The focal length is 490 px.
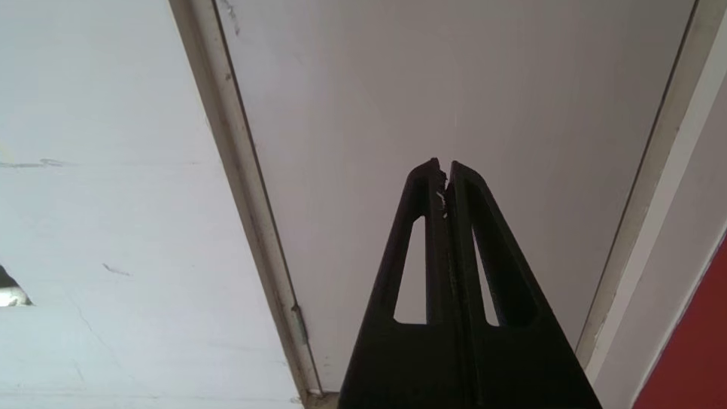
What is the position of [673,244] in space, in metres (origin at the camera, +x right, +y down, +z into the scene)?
(0.422, 0.054, 0.629)

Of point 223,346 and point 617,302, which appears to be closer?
point 617,302

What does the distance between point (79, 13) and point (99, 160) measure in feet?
0.620

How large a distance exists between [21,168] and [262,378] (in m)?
0.540

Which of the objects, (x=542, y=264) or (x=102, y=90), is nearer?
(x=102, y=90)

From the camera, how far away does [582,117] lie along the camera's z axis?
22.08 inches

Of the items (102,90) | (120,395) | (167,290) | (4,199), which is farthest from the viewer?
(120,395)

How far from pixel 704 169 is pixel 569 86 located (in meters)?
0.196

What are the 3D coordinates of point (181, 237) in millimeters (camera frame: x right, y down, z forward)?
(-255, 46, 712)

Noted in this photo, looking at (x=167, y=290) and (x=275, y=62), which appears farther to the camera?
(x=167, y=290)

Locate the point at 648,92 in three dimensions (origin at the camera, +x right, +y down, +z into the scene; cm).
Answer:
(32.7, -12.9, 53.1)

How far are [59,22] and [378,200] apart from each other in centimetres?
40.8

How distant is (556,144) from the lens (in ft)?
1.932

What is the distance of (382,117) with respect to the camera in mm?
585

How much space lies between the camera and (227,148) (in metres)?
0.622

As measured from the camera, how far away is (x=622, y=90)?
533 millimetres

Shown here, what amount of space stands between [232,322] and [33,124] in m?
0.413

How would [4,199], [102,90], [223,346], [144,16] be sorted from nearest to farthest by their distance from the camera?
[144,16]
[102,90]
[4,199]
[223,346]

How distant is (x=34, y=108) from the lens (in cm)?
59.3

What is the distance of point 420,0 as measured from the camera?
1.612ft

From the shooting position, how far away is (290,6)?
20.03 inches

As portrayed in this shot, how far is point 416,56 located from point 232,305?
50.3 cm

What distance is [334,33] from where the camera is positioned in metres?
0.522
